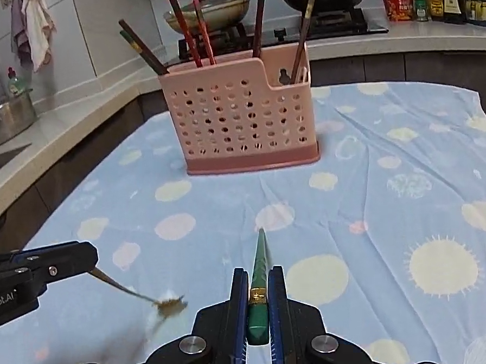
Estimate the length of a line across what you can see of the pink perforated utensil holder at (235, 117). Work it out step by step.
Physical size ≈ 17.8 cm
Edge pixels: (173, 120), (312, 102)
Apparent size = √((312 - 173)² + (120 - 102)²) = 140 px
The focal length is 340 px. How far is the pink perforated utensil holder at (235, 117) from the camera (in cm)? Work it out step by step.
Distance from the camera = focal length × physical size / apparent size = 340 × 17.8 / 140 = 43.2 cm
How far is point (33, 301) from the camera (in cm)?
11.7
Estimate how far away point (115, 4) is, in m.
1.041
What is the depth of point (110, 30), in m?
1.017
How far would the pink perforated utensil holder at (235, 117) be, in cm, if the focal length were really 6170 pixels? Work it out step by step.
Distance from the camera = focal length × physical size / apparent size = 6170 × 17.8 / 140 = 784.5 cm
